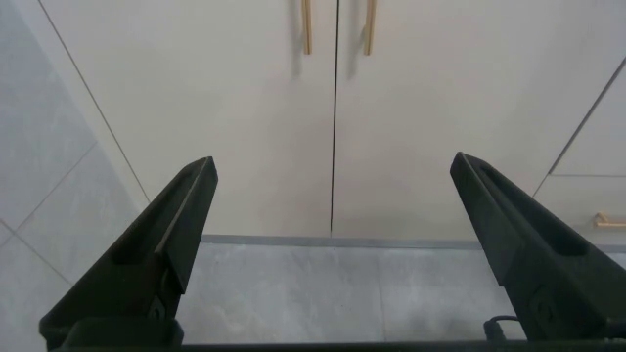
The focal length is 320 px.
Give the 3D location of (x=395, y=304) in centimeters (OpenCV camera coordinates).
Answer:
(19.8, 28.5, 73.1)

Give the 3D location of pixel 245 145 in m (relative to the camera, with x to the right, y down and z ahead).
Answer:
(-0.111, -0.062, 0.558)

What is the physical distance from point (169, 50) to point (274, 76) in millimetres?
150

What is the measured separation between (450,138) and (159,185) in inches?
21.65

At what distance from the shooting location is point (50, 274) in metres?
0.482

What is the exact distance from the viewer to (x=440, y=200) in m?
0.629

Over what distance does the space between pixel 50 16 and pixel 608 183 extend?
0.943m

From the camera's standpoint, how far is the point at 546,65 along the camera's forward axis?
43.0cm

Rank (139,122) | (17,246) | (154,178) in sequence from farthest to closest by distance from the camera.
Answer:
1. (154,178)
2. (139,122)
3. (17,246)

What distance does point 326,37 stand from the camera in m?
0.424

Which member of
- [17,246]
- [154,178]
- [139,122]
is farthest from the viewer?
[154,178]

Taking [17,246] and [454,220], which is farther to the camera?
[454,220]

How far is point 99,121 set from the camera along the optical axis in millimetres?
540

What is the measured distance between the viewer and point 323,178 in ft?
1.982

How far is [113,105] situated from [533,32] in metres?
0.620

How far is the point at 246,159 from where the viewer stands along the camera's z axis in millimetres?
581

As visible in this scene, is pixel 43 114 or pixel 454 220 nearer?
pixel 43 114

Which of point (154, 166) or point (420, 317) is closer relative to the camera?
point (154, 166)

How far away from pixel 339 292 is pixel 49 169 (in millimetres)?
611

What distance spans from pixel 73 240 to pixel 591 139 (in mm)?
868

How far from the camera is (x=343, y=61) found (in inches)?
17.53

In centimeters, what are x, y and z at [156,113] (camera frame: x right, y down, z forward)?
(-25.1, -11.0, 52.2)

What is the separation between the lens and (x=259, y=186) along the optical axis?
625mm
